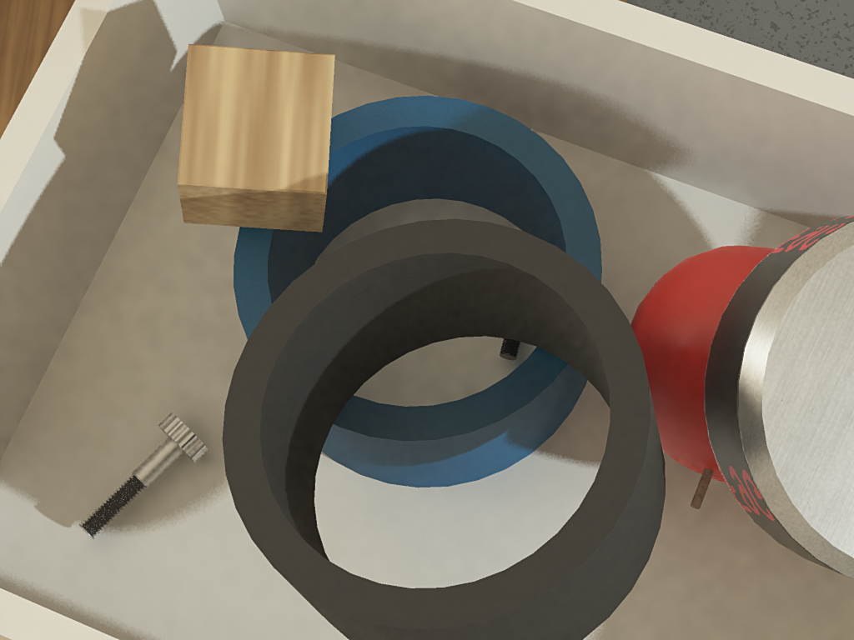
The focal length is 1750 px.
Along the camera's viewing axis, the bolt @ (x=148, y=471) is 46.8cm out.
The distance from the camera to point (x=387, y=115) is 45.5cm.
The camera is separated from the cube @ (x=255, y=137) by 41.5cm.
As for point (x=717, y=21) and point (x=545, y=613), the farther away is point (x=717, y=21).
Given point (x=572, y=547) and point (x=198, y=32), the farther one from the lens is point (x=198, y=32).
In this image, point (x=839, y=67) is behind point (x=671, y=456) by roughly 6.7cm.
